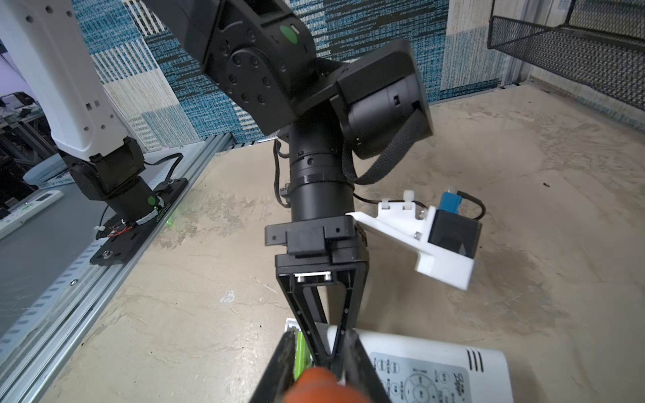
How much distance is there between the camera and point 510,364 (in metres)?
0.155

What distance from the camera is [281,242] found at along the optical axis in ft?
0.509

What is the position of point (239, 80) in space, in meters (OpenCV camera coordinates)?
(-0.053, -0.074, 0.151)

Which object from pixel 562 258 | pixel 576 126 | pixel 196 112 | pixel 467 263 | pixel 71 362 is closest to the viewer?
pixel 467 263

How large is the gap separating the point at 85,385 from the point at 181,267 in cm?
12.1

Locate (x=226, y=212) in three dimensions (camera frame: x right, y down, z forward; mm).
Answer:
(-139, 20, 342)

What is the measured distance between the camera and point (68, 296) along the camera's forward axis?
0.977 ft

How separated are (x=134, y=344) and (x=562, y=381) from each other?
356 mm

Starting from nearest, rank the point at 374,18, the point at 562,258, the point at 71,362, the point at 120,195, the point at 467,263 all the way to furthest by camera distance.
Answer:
1. the point at 467,263
2. the point at 562,258
3. the point at 71,362
4. the point at 120,195
5. the point at 374,18

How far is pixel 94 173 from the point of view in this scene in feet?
1.045

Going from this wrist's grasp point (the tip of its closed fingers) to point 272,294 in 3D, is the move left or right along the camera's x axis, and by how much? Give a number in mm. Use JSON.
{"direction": "left", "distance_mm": 47}

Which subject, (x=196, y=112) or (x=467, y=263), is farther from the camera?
(x=196, y=112)

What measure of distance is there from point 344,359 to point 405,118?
13.0 centimetres

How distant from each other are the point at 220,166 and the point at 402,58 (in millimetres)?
398

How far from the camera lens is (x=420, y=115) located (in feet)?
0.463

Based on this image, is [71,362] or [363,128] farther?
[71,362]

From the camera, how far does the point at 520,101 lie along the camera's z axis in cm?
36.6

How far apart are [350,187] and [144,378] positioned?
0.809ft

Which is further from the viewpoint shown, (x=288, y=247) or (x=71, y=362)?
(x=71, y=362)

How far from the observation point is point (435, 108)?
0.418 m

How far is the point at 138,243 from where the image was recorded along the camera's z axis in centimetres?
33.6

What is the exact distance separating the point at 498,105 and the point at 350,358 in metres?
0.453

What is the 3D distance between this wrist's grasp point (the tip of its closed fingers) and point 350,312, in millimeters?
66

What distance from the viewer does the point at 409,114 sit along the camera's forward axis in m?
0.144

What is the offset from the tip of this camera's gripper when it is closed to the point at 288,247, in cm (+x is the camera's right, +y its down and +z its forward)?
(-1.9, -2.0, 5.5)

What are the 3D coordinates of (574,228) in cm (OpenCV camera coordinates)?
(23.5, 2.6, 20.8)

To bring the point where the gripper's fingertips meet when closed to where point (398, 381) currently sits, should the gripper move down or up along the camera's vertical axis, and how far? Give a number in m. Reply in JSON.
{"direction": "down", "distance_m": 0.058}
